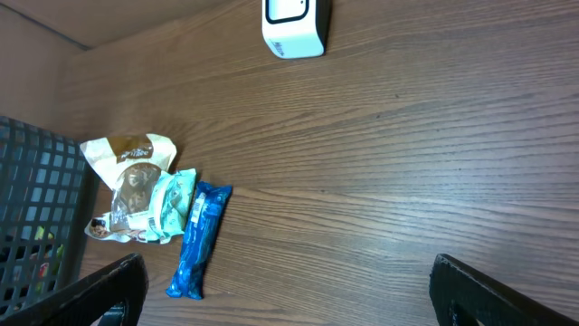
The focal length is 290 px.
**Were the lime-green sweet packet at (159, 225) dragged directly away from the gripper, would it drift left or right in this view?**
left

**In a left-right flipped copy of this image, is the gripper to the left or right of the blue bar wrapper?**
left

